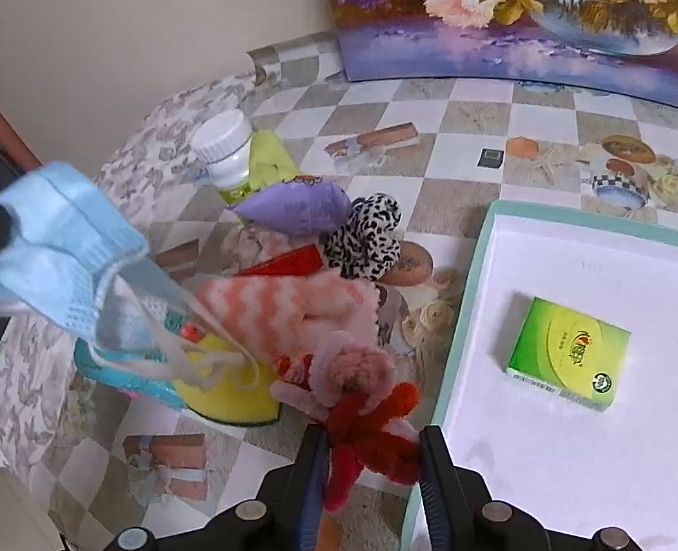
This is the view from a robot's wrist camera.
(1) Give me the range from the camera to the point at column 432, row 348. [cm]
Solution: 24.2 centimeters
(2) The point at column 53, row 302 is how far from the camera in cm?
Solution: 11.7 centimeters
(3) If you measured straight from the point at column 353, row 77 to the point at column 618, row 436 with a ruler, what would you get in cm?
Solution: 46.9 centimeters
